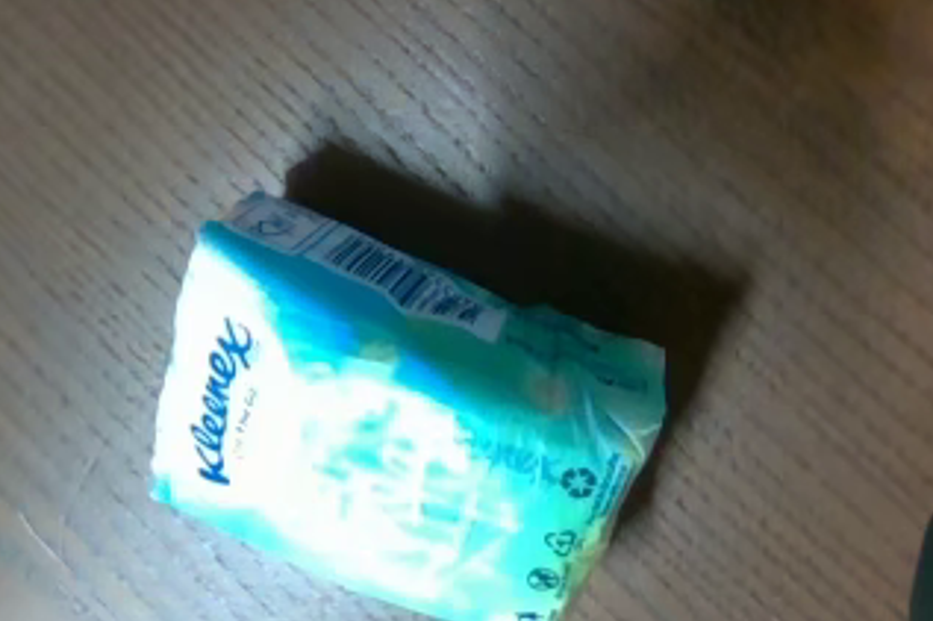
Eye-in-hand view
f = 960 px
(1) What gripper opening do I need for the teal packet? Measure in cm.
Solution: The teal packet is roughly 7.1 centimeters across.
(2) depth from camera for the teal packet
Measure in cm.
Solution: From the lens, the teal packet is about 13.4 centimeters away.
